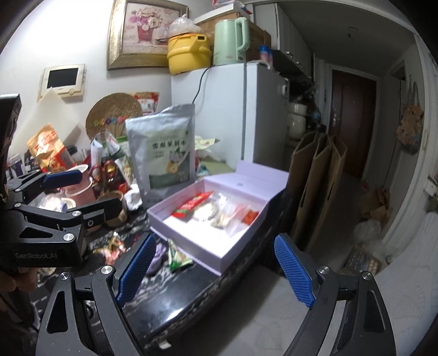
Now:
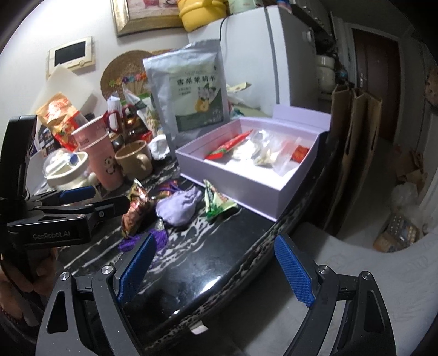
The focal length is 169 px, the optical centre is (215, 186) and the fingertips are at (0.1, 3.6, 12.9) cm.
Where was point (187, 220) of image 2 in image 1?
[155, 269]
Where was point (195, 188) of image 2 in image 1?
[162, 245]
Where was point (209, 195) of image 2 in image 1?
[172, 252]
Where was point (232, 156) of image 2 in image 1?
[193, 216]
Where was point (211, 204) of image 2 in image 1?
[173, 259]
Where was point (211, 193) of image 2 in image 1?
[173, 251]
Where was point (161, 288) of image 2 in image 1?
[137, 317]
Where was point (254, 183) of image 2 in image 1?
[203, 248]
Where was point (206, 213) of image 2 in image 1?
[169, 265]
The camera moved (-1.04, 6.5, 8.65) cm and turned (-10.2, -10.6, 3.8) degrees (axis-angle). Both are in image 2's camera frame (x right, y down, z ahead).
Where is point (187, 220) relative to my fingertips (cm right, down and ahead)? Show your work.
Match in image 1: (155, 269)
Lens distortion: too large to triangulate
Depth by eye ≈ 24.4 cm
Right of the camera ≈ -4.2 cm
Down from the camera ≈ 4.9 cm
Offset = (right, down, depth) - fingertips = (-4.2, 4.9, 24.4) - (0.1, 3.6, 12.9) = (-4.3, 1.3, 11.5) cm
Would the fingertips close on that exact spot? no
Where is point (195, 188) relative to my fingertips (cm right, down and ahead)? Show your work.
Match in image 1: (162, 245)
Lens distortion: too large to triangulate
Depth by eye ≈ 27.2 cm
Right of the camera = (x - centre x) · depth / focal length = (195 - 215) · 27.2 / 169 = -3.2 cm
Down from the camera = (y - centre y) · depth / focal length = (188 - 186) · 27.2 / 169 = 0.3 cm
Offset = (right, down, depth) - fingertips = (-3.2, 0.3, 27.2) - (0.1, 3.6, 12.9) = (-3.3, -3.3, 14.3) cm
Would the fingertips close on that exact spot? no
